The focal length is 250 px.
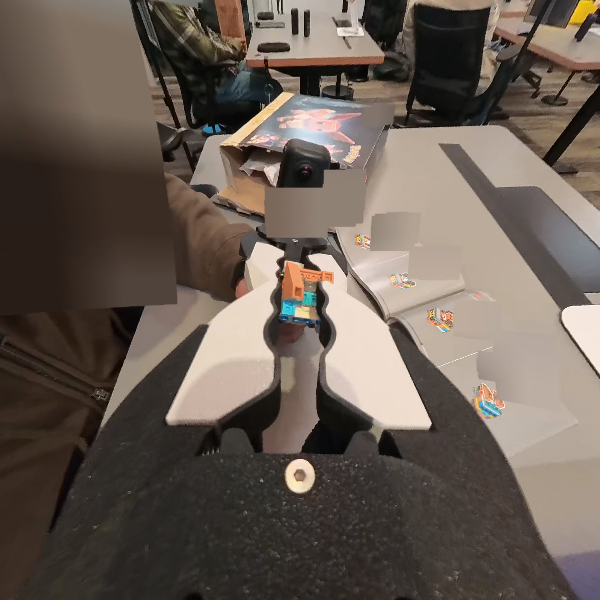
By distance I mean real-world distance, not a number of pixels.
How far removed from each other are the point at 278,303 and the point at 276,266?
0.237ft

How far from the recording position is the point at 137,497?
4.6cm

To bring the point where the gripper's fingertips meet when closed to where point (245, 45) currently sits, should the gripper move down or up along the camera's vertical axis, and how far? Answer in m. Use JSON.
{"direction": "up", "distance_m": 1.654}

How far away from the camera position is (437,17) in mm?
1417

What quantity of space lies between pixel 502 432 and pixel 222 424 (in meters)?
0.31

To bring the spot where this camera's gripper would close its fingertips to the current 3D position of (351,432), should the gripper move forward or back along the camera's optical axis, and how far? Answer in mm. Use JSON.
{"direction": "back", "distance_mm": 74}

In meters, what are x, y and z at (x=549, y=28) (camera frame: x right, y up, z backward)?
(1.840, 1.999, -1.857)

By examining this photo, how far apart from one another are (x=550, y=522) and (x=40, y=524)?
0.42m

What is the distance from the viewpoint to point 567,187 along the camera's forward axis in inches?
19.38

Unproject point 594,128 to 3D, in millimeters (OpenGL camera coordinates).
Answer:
(2840, 1656, -2427)

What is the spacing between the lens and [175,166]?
2165 millimetres

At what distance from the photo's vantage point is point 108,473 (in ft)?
0.17

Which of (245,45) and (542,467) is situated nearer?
(542,467)

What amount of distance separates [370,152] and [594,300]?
15.32 inches

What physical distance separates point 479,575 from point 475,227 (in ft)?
1.67

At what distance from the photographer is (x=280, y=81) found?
3347 millimetres

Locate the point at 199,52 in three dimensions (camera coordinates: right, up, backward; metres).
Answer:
(-0.553, 1.359, -1.382)

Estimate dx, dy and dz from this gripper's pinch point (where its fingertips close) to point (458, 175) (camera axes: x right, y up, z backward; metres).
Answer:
(0.329, 0.250, -0.377)

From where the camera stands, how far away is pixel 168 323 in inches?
13.15

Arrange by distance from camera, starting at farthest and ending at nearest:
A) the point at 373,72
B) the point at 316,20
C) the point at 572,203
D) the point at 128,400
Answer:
the point at 373,72, the point at 316,20, the point at 572,203, the point at 128,400

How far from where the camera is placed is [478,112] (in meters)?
1.79

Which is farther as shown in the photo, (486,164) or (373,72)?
(373,72)

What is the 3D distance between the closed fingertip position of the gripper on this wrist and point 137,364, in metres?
0.27

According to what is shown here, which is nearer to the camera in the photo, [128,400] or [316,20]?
[128,400]

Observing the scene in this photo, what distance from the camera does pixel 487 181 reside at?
19.96 inches

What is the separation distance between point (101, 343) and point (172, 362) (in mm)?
279

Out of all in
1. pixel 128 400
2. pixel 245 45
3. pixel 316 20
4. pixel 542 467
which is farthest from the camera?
pixel 316 20
